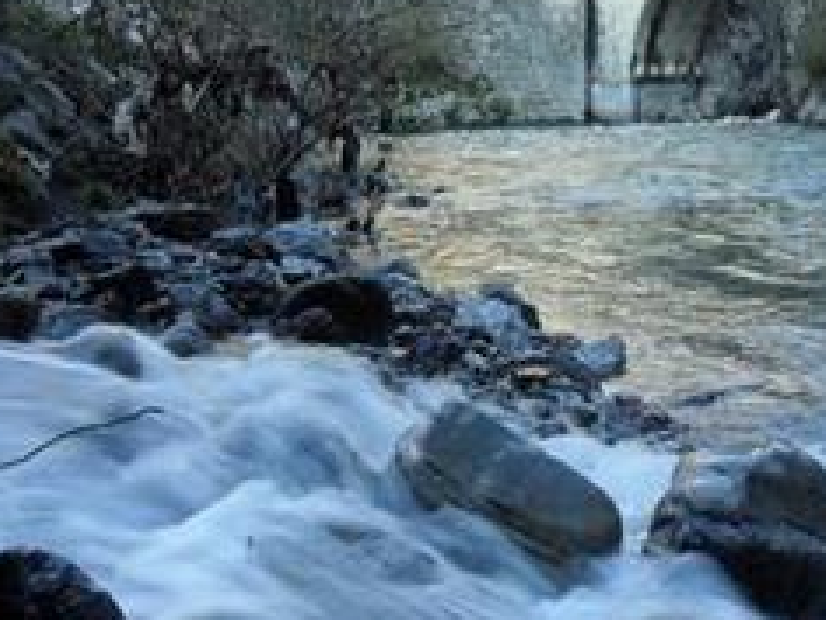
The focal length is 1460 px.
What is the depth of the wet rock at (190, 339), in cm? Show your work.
Edges: (176, 320), (206, 352)
Real size ≈ 19.7 cm
Apparent size = √((206 - 176)² + (352 - 320)²) = 44 px
Distance = focal length × real size / apparent size = 1460 × 19.7 / 44 = 653.7 cm
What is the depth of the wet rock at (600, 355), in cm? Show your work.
Edges: (573, 357), (628, 357)
Real size ≈ 30.0 cm
Apparent size = 628 - 573 = 55 px
Distance = focal length × real size / apparent size = 1460 × 30.0 / 55 = 796.4 cm
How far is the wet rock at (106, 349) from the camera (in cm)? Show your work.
Edges: (61, 343), (144, 372)
Real size ≈ 36.1 cm
Apparent size = √((144 - 61)² + (372 - 343)²) = 88 px
Distance = focal length × real size / apparent size = 1460 × 36.1 / 88 = 598.9 cm
